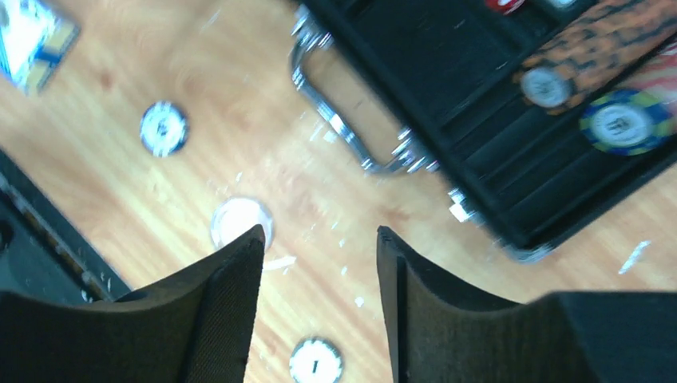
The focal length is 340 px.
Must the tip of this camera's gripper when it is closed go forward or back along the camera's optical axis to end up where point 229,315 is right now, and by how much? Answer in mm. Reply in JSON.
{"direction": "back", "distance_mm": 51}

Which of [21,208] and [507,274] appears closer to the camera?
[507,274]

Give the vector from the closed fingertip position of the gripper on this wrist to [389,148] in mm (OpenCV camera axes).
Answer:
(45, -50, 99)

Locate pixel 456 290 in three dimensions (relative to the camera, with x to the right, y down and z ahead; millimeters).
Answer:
(28, 23, 79)

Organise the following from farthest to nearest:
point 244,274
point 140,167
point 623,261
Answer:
point 140,167 → point 623,261 → point 244,274

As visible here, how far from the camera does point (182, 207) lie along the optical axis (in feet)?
0.917

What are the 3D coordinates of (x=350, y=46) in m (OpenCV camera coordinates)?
(0.010, -0.090, 0.216)

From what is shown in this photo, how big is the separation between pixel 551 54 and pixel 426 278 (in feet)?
0.561

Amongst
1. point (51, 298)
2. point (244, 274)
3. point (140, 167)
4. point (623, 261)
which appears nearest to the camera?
point (244, 274)

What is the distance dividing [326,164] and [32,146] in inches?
10.50

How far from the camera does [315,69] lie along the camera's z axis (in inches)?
10.01

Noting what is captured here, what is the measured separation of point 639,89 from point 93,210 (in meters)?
0.397

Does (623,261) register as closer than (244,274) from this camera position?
No

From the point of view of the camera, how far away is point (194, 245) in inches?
11.02

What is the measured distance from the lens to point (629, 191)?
194mm

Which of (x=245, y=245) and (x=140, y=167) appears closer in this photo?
(x=245, y=245)

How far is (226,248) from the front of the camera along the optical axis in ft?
0.374

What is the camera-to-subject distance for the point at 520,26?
0.717 ft

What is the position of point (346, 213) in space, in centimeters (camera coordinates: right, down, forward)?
(0.9, 1.8, 25.7)

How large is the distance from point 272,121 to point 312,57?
0.184 ft

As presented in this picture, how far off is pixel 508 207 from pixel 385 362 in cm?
14.5

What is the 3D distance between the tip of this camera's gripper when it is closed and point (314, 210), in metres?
0.112

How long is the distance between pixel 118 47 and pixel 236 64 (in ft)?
0.349

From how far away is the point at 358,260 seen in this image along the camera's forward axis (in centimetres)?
25.8

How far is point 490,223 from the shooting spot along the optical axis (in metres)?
0.206

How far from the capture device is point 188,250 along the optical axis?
0.922 ft

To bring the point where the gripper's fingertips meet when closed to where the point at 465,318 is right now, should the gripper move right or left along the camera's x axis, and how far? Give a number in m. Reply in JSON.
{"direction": "right", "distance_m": 0.025}
